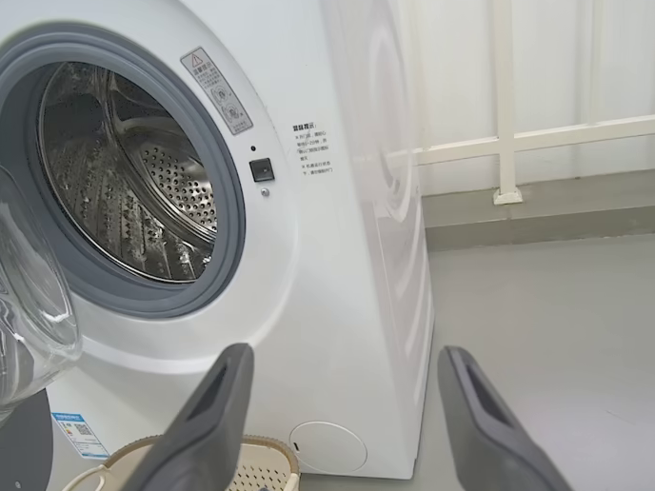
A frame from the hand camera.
Measured from the camera, the spot at (57, 18) is 17.8 inches away.
As the crow flies, the spot at (57, 18) to the spot at (501, 286) is 35.4 inches.
Seen from the camera, the spot at (220, 5) lies at a depth of 15.6 inches.
The distance separating the spot at (637, 186) and the spot at (220, 5) is roughly 44.7 inches.
Measured from the camera, the spot at (327, 215) is 18.1 inches away.
The spot at (501, 286) lies at roughly 40.0 inches from the camera.
